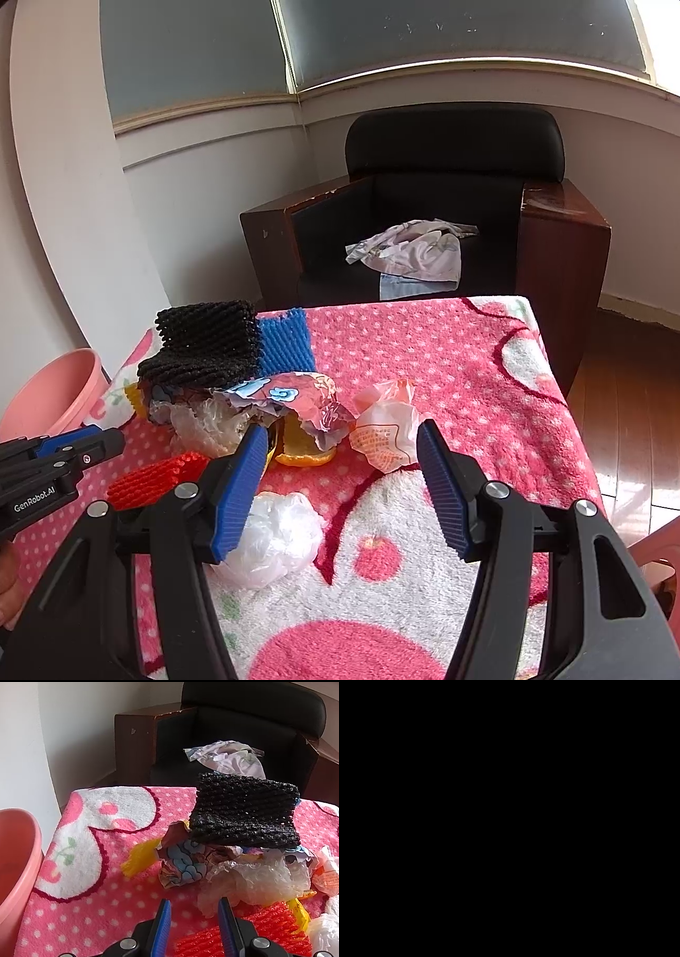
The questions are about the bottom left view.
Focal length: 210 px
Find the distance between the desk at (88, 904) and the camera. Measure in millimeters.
190
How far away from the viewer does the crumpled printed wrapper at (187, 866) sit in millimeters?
183
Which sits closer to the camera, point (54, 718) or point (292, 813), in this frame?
point (292, 813)
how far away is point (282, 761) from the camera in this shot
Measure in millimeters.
917
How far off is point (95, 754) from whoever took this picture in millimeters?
1190
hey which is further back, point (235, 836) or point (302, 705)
point (302, 705)
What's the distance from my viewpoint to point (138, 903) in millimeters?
195
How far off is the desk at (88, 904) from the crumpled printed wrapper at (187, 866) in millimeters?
109
